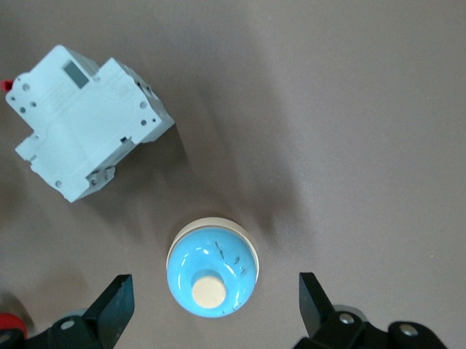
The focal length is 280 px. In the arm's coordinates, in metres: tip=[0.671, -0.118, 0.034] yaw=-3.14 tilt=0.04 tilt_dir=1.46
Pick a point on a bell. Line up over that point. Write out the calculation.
Bell: at (212, 270)
Going straight down, the gripper lands at: (216, 278)
Gap right in the image ≈ -0.002 m
Gap up in the image ≈ 0.004 m
Image right, in the arm's axes = (cos(yaw), sin(yaw)) = (cos(-3.14), sin(-3.14)) = (-1.000, -0.002)
Image up, in the arm's axes = (-sin(yaw), cos(yaw)) = (0.002, -1.000)
Move = gap right × image right + gap up × image up = -0.002 × (-1.000, -0.002) + 0.004 × (0.002, -1.000) = (0.002, -0.004) m
Target = tip + move = (0.671, -0.118) + (0.002, -0.004) = (0.673, -0.122) m
Distance to move = √(0.002² + (-0.004)²) = 0.004 m
Lined up before the move (within 0.02 m)? 0.004 < 0.02, so yes
